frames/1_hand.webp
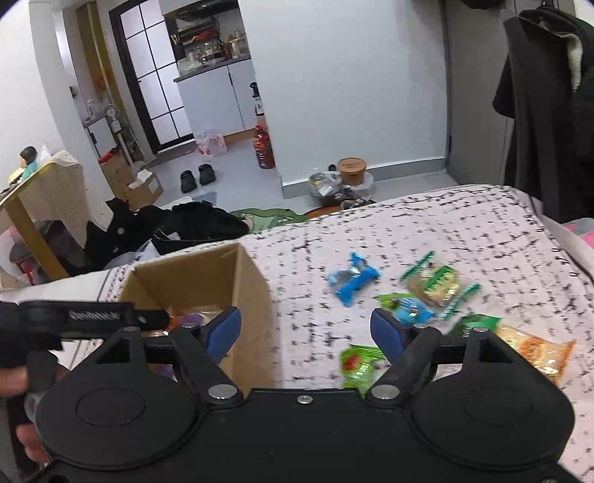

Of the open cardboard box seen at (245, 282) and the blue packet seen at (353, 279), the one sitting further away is the blue packet.
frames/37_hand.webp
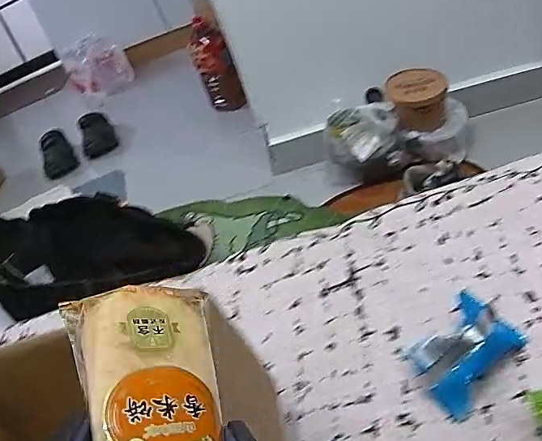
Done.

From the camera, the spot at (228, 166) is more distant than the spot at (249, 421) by 1297 millimeters.
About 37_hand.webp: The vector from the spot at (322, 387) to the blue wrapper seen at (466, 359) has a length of 86 millimeters.
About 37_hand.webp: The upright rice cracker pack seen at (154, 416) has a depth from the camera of 127 millimeters.
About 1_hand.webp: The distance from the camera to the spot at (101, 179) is 1374 millimeters.
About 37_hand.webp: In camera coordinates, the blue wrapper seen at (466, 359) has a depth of 279 millimeters.
